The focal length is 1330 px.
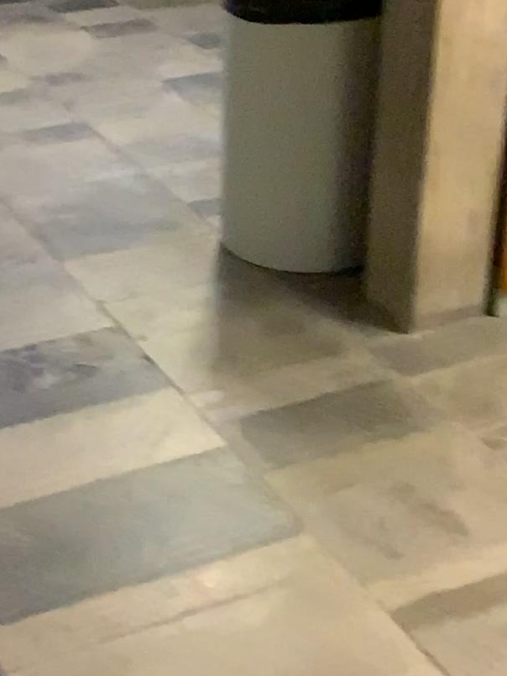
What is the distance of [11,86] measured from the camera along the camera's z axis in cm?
455

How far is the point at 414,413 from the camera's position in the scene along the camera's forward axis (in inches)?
108

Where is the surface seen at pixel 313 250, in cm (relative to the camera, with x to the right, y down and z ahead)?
(15, -21, 324)

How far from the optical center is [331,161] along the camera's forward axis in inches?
123

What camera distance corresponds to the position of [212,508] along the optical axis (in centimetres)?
243

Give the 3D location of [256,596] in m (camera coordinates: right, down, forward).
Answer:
(0.00, 0.42, 2.22)

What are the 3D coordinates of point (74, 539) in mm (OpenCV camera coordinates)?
(-313, 352, 2334)

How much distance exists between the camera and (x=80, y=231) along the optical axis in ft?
11.4

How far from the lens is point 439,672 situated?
207cm

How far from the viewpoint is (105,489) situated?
2470 millimetres

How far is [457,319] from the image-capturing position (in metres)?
3.04

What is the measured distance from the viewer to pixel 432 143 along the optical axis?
281 cm
